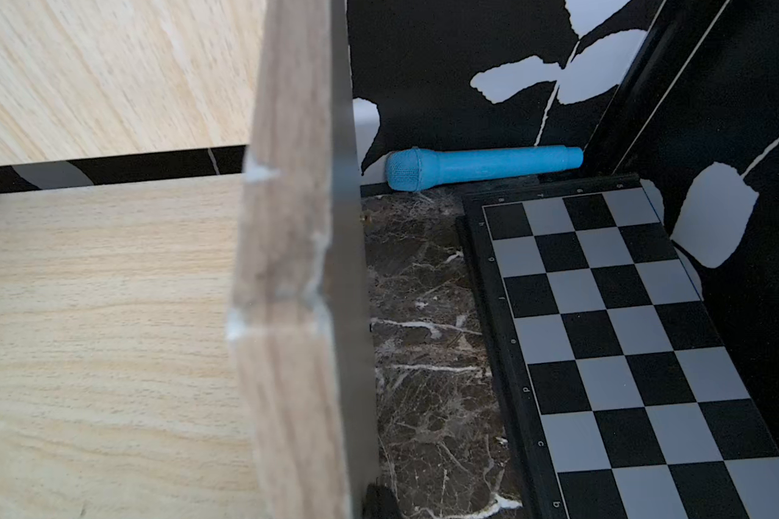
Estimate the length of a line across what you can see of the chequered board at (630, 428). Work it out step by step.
Physical span ≈ 18.8 cm
Endpoints: (531, 480), (737, 374)
Span in the image = √((737 − 531)² + (480 − 374)²) = 232 px
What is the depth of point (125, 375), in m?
0.16
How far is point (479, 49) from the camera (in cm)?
38.5
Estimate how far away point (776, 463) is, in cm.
29.7
